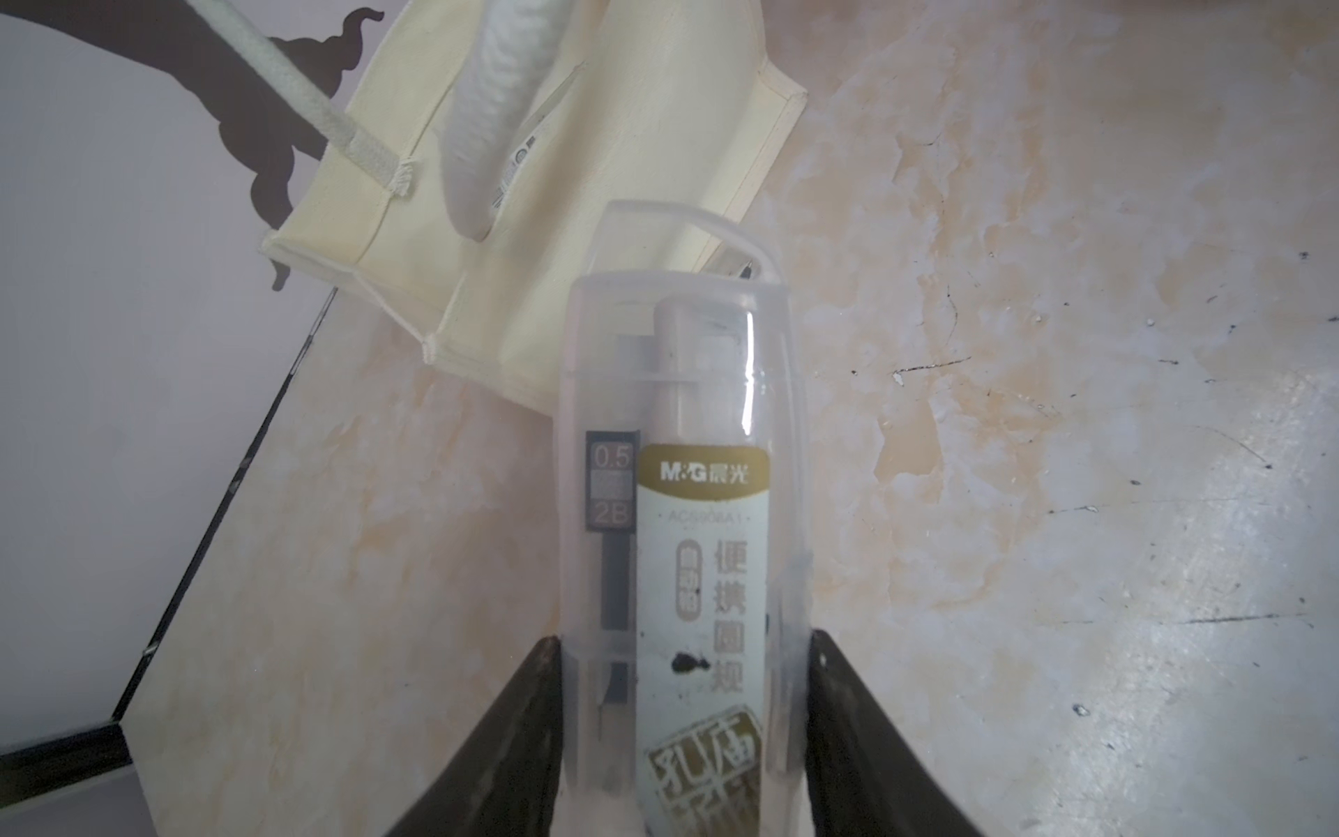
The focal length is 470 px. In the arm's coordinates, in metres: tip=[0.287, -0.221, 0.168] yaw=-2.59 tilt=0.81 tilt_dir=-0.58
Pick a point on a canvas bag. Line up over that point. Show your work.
Canvas bag: at (662, 114)
Going straight down, the gripper lands at: (675, 665)
Gap right in the picture ≈ -0.029 m
Gap up in the picture ≈ 0.185 m
Picture right, in the arm's axes = (cos(yaw), sin(yaw)) = (cos(-2.59), sin(-2.59)) = (-0.852, -0.524)
Picture up, in the arm's axes = (-sin(yaw), cos(yaw)) = (0.524, -0.852)
Move = gap right × picture right + gap up × picture up = -0.029 × (-0.852, -0.524) + 0.185 × (0.524, -0.852) = (0.122, -0.142) m
Goal = tip + move = (0.287, -0.221) + (0.122, -0.142) = (0.409, -0.363) m
Distance to move = √(0.122² + (-0.142)²) = 0.187 m
Lined up already (within 0.02 m)? 0.187 ≥ 0.02, so no
